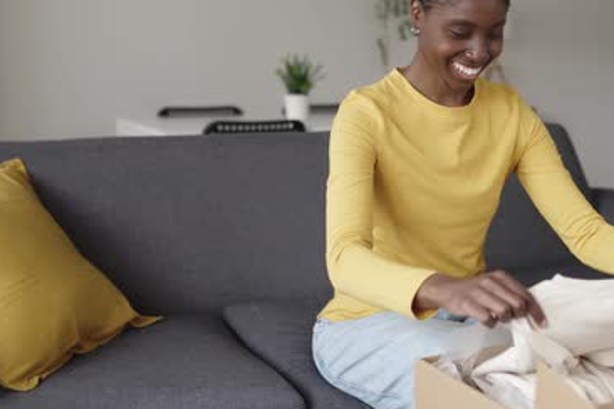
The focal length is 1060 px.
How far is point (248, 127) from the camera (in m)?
3.496
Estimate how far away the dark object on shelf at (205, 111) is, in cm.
482.4
